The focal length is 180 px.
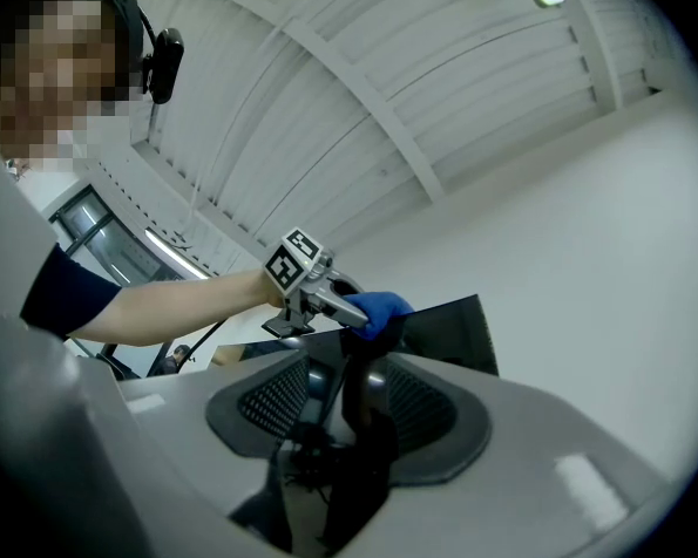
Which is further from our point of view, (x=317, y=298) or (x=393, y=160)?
(x=393, y=160)

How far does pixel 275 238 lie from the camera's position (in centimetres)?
182.2

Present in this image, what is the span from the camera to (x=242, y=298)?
0.273 meters

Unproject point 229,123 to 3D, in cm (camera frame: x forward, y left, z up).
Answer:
(93.9, 95.1, 120.5)

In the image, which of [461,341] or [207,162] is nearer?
[461,341]

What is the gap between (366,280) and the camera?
1.168m

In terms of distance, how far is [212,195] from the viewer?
149.0 centimetres

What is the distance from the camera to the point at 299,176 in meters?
1.258

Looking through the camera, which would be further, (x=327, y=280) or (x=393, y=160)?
(x=393, y=160)

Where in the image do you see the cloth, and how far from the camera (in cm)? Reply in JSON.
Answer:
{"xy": [381, 312], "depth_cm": 26.7}

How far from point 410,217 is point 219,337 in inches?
125.86

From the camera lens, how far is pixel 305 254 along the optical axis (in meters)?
0.253

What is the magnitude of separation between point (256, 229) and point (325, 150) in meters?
1.156

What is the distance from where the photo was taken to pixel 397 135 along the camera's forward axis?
801 mm

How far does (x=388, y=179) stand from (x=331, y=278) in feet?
3.903

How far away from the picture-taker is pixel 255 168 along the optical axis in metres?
1.236

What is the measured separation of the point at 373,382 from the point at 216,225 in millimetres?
2063

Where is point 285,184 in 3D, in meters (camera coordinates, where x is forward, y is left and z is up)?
(1.326, 0.537, 0.790)
